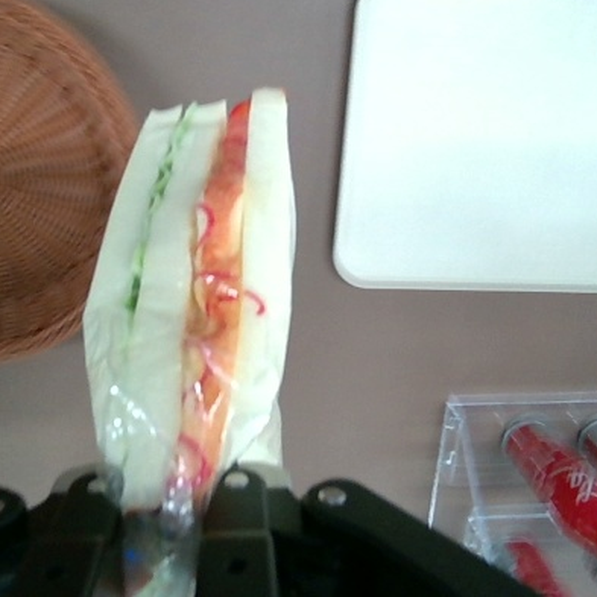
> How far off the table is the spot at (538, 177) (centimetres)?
Its height is 0.0 centimeters.
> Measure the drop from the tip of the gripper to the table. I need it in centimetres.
The tips are 35.5 centimeters up.
